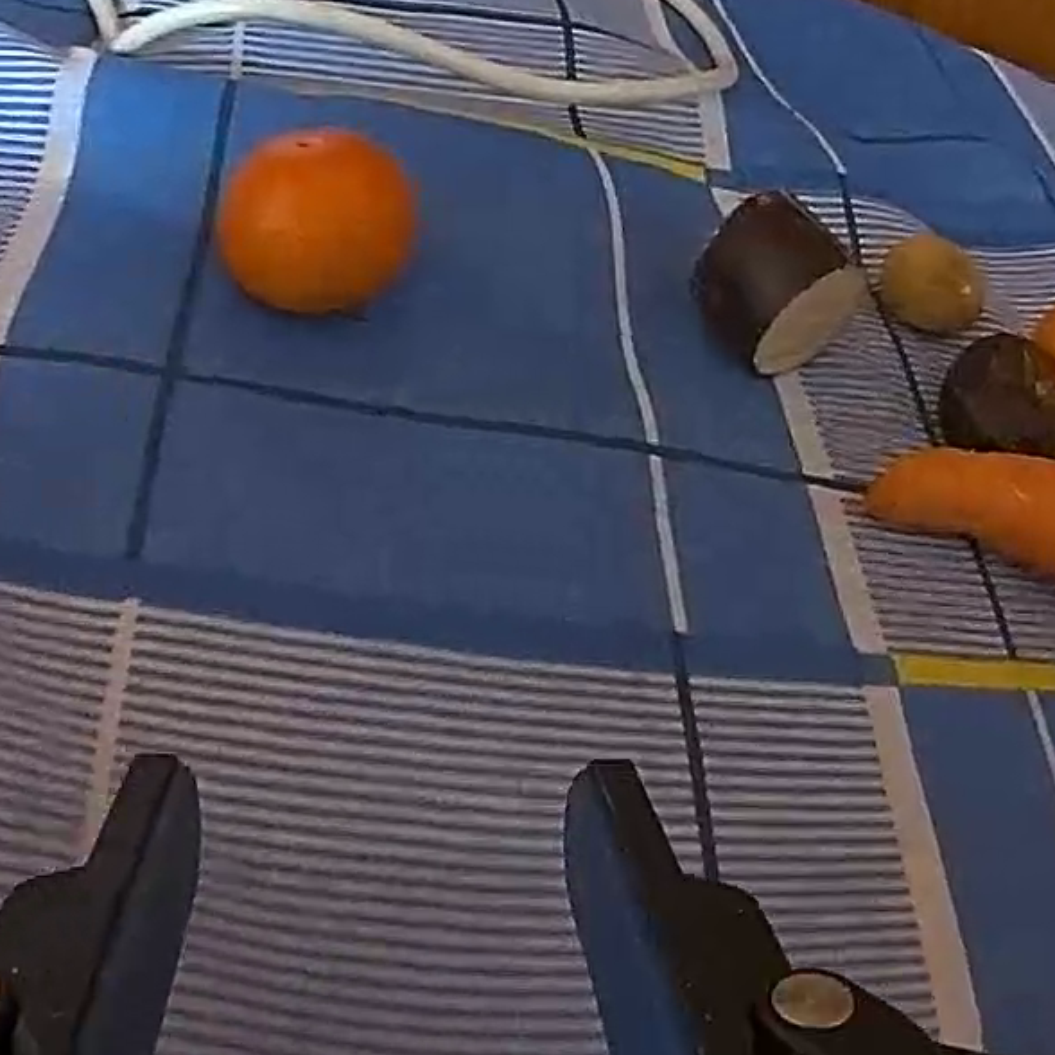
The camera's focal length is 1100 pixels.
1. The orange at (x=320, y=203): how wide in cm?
3.8
